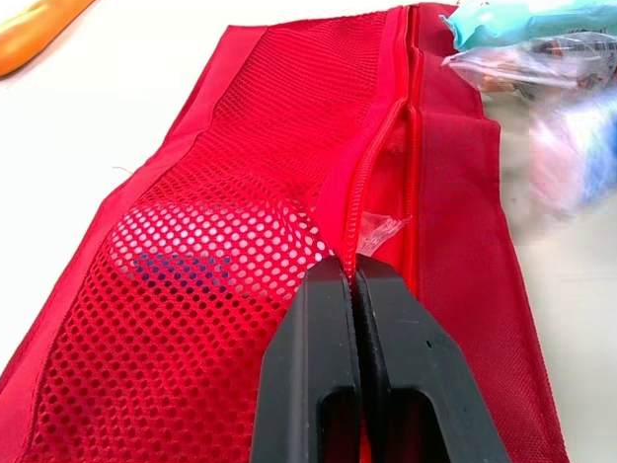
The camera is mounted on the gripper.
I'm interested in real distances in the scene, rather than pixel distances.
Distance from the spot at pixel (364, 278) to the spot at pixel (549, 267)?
Approximately 86 mm
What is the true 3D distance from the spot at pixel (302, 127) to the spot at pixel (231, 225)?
Approximately 74 mm
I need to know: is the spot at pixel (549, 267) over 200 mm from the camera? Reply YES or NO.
NO
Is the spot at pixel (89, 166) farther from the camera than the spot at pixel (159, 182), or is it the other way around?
The spot at pixel (89, 166)
